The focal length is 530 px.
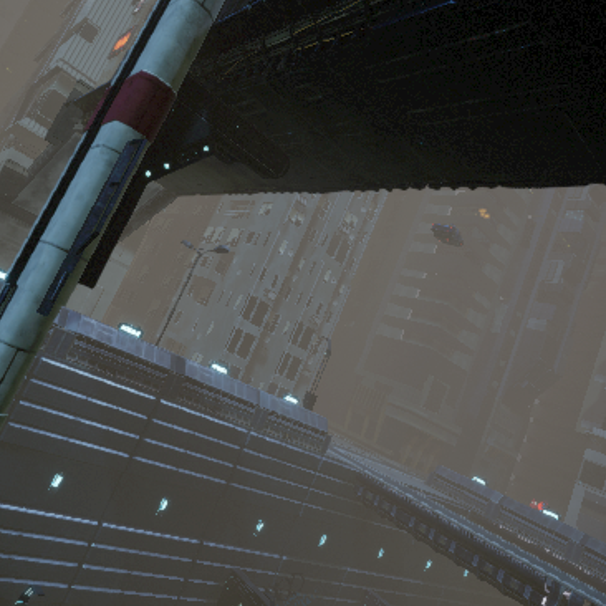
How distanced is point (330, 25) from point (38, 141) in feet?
122

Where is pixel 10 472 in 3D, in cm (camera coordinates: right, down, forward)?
(-1216, 695, 2174)

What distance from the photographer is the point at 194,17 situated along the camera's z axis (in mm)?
9734

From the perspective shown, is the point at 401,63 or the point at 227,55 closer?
the point at 401,63

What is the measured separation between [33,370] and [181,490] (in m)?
10.0

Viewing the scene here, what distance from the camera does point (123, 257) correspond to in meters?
42.7

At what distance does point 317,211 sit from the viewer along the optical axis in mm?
50341

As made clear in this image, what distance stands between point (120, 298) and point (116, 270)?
17174 mm

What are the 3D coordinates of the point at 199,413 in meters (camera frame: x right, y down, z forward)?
(-5.36, 5.49, 27.16)

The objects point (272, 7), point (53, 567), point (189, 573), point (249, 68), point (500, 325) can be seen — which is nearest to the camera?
point (272, 7)

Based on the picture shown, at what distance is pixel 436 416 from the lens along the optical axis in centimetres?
6340

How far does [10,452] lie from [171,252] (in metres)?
37.7

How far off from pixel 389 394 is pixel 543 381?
2072cm

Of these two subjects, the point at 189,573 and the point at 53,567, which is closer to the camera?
the point at 53,567

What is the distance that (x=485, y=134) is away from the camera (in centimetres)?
897

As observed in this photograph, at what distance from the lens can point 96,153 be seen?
924 cm

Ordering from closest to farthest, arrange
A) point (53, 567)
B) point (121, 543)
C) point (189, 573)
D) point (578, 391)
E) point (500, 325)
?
point (53, 567) < point (121, 543) < point (189, 573) < point (500, 325) < point (578, 391)

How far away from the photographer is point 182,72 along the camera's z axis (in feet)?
32.3

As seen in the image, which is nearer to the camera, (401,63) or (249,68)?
(401,63)

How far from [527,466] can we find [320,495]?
59.9m

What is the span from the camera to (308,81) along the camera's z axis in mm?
9433

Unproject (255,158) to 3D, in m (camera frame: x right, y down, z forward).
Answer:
(-1.14, -3.44, 12.17)

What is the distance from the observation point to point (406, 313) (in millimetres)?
68220
